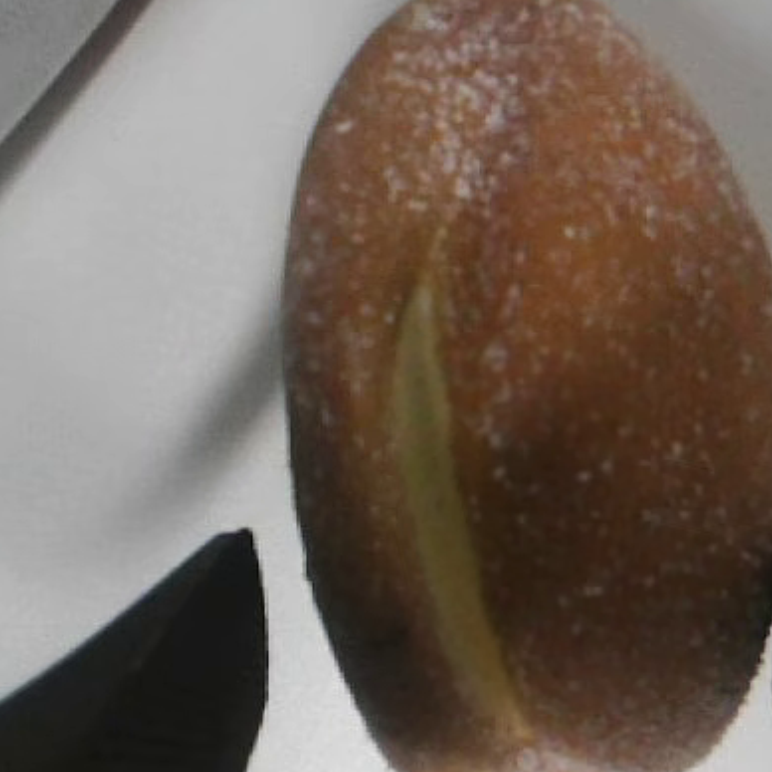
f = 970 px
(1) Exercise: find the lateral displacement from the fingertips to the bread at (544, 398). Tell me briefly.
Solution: The lateral move that lines the hand up with the bread at (544, 398) is 0.003m right.
